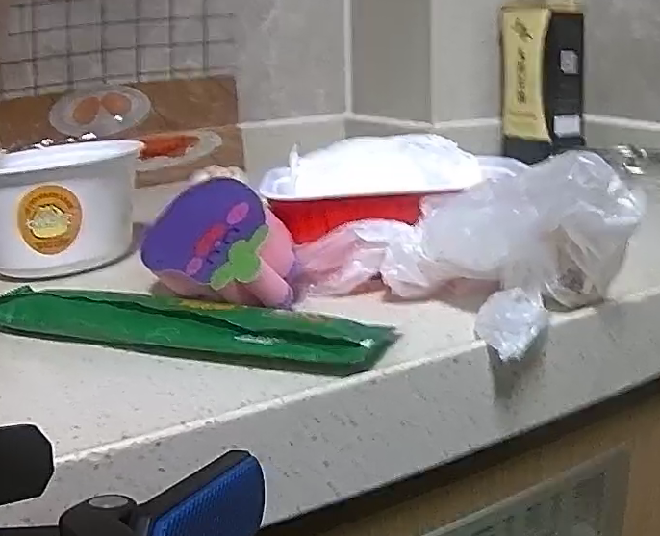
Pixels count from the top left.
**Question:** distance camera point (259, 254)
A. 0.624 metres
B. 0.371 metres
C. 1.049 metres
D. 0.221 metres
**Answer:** B

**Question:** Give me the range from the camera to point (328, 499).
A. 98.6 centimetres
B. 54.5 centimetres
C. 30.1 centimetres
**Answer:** C

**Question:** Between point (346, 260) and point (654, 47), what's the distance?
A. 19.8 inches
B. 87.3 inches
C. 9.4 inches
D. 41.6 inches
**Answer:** A

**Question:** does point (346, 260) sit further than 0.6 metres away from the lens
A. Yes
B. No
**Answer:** B

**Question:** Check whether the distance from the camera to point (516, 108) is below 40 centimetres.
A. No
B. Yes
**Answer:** A

